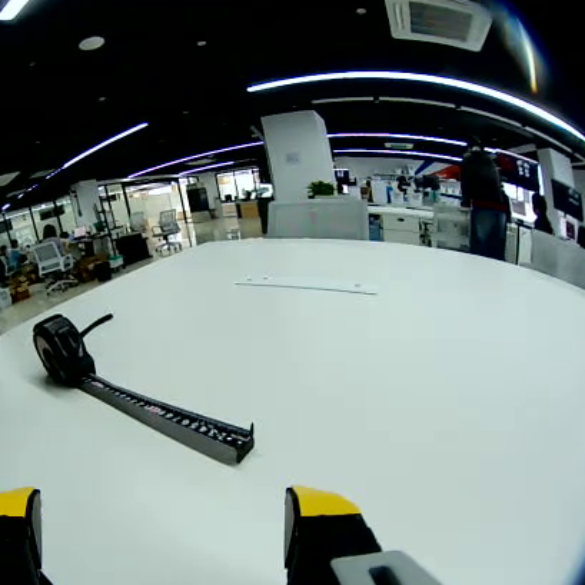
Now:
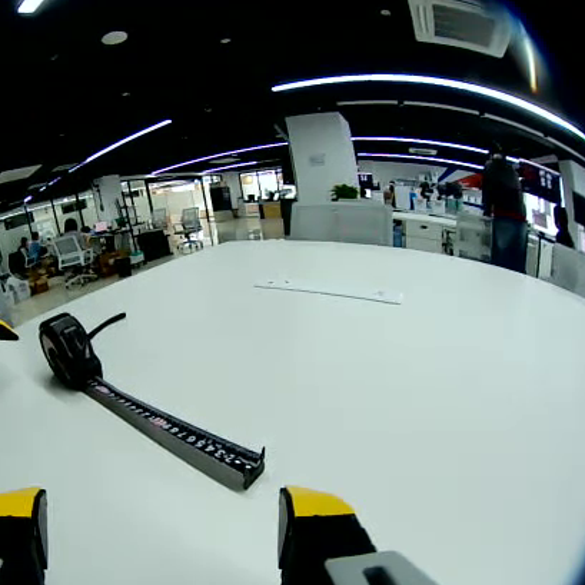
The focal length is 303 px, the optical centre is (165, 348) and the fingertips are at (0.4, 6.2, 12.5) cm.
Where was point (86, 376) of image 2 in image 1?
[80, 374]
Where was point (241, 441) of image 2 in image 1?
[231, 422]
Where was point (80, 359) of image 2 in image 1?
[74, 357]
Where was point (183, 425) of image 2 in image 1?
[177, 410]
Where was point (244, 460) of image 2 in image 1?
[236, 436]
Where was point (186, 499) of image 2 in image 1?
[184, 476]
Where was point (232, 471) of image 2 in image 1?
[225, 447]
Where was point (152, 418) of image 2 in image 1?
[147, 406]
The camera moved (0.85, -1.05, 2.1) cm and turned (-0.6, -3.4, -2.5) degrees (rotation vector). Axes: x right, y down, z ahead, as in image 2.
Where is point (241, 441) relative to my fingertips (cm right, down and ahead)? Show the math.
Match in image 1: (231, 422)
Lens distortion: too large to triangulate
Estimated depth: about 23.4 cm
Right of the camera: about 6.2 cm
Down from the camera: about 7.6 cm
Offset = (right, down, depth) - fingertips = (6.2, 7.6, 23.4) - (0.4, 6.2, 12.5) = (5.8, 1.4, 10.9) cm
Between the fingers? no
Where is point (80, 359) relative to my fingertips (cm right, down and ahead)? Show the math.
Match in image 1: (74, 357)
Lens distortion: too large to triangulate
Estimated depth: about 34.6 cm
Right of the camera: about -10.0 cm
Down from the camera: about 1.3 cm
Offset = (right, down, depth) - fingertips = (-10.0, 1.3, 34.6) - (0.4, 6.2, 12.5) = (-10.4, -4.9, 22.1) cm
Between the fingers? no
